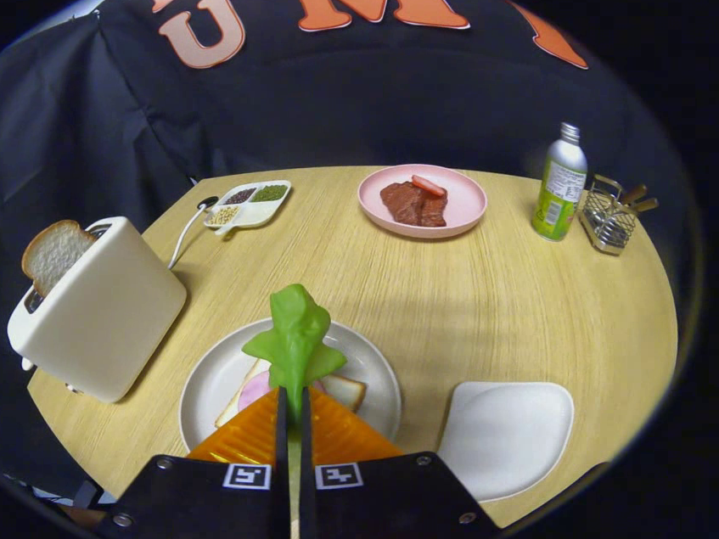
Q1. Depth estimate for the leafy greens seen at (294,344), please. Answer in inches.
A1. 5.6 in

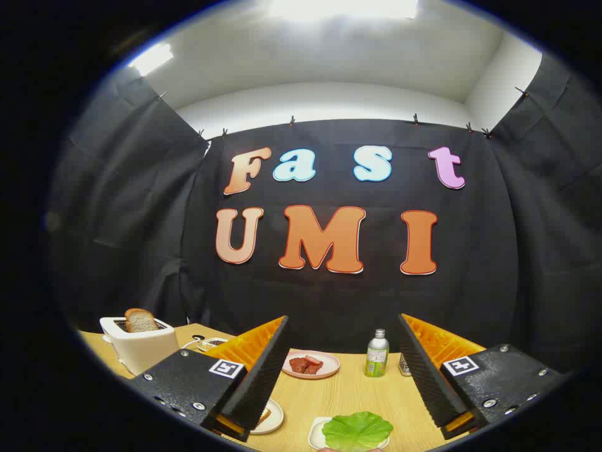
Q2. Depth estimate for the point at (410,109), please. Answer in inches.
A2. 51.7 in

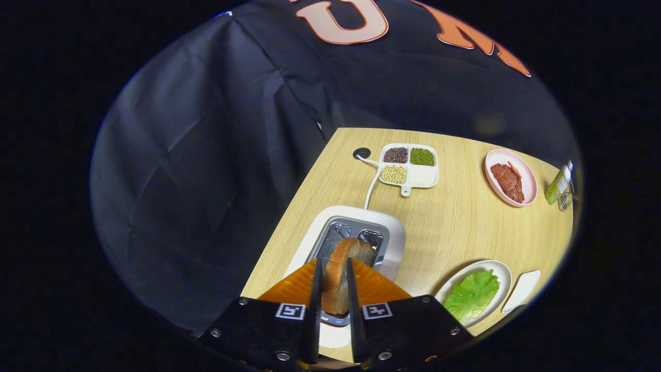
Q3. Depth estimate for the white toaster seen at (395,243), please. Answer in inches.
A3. 6.6 in

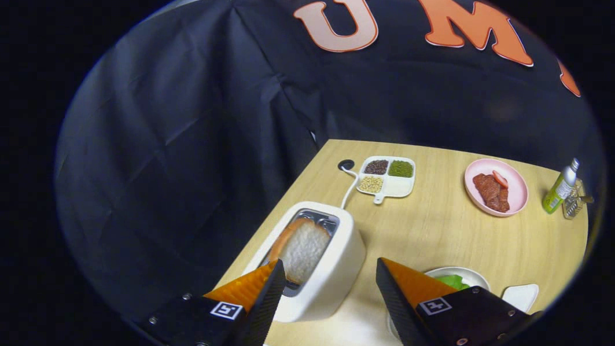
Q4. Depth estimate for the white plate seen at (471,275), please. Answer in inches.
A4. 7.4 in

